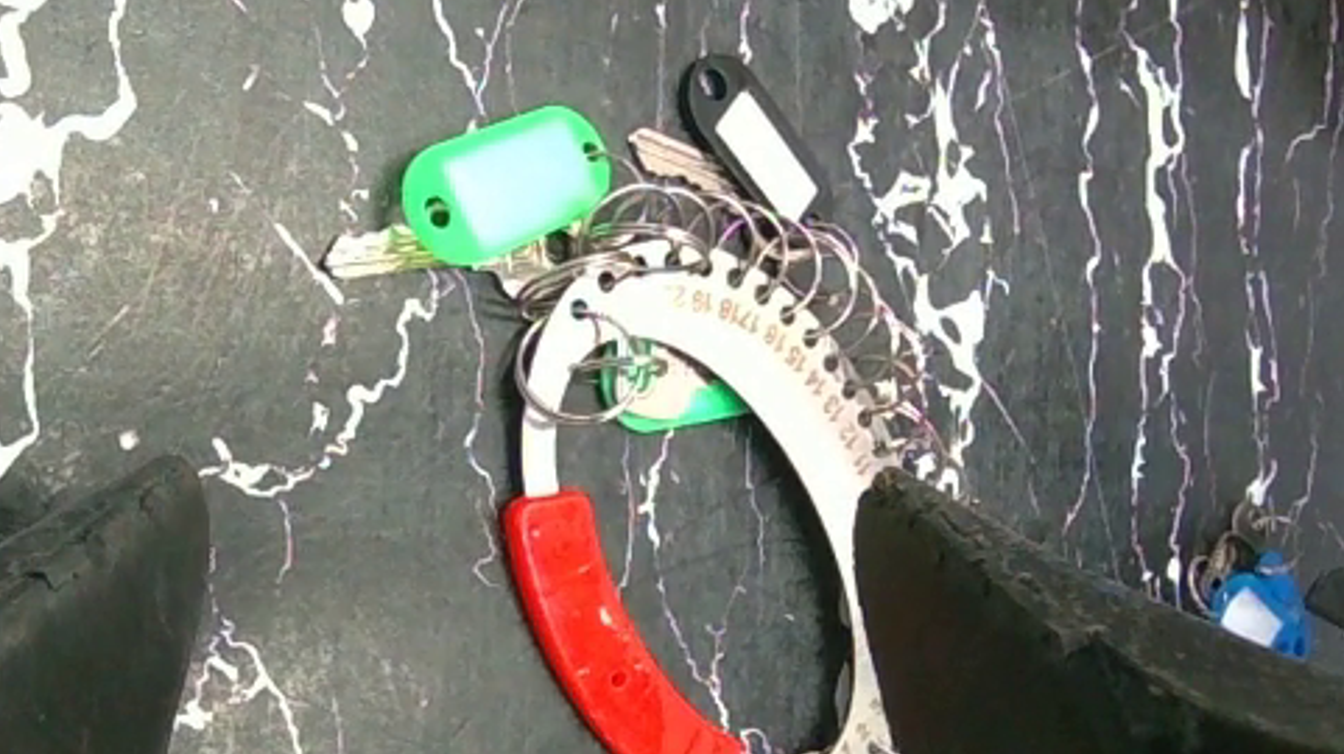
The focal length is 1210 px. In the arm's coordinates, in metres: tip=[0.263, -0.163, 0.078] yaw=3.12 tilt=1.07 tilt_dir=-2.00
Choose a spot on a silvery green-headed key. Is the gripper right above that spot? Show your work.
Silvery green-headed key: at (504, 182)
Where the gripper would land: (306, 470)
Offset right in the image ≈ 0.034 m
Offset up in the image ≈ 0.051 m
Image right, in the arm's axes = (cos(yaw), sin(yaw)) = (cos(3.12), sin(3.12)) = (-1.000, 0.022)
Image up, in the arm's axes = (-sin(yaw), cos(yaw)) = (-0.022, -1.000)
Move = offset right × image right + offset up × image up = 0.034 × (-1.000, 0.022) + 0.051 × (-0.022, -1.000) = (-0.035, -0.050) m
Goal = tip + move = (0.263, -0.163) + (-0.035, -0.050) = (0.228, -0.213) m
Length of the move = √((-0.035)² + (-0.050)²) = 0.061 m
Lined up (within 0.02 m)? 0.061 ≥ 0.02, so no
